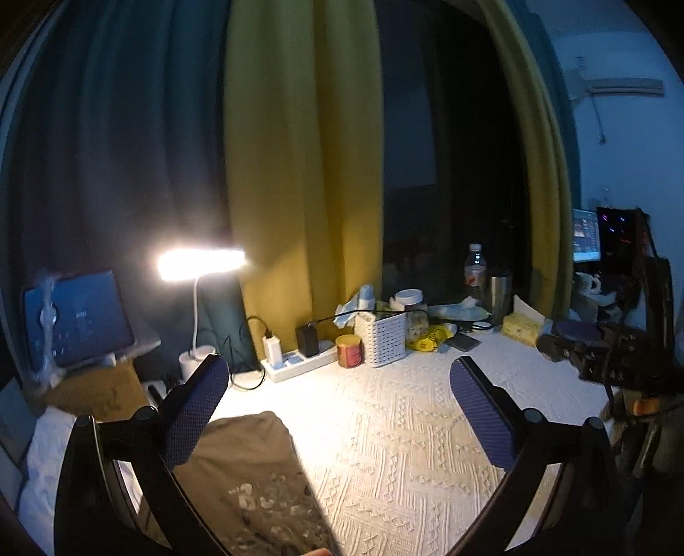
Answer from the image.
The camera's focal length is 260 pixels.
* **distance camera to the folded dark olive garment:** 0.260 meters
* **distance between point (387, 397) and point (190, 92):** 0.681 meters
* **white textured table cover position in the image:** (385, 428)
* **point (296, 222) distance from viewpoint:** 0.496 meters
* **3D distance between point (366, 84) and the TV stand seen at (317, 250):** not visible
